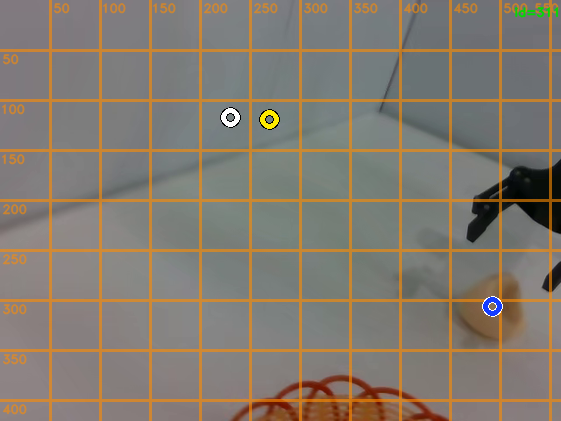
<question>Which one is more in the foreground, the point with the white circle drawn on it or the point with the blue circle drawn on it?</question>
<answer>point with the blue circle drawn on it</answer>
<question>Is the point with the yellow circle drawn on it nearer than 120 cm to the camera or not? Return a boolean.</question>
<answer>True</answer>
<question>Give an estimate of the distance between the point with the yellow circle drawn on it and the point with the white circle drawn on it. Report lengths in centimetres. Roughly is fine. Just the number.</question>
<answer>8</answer>
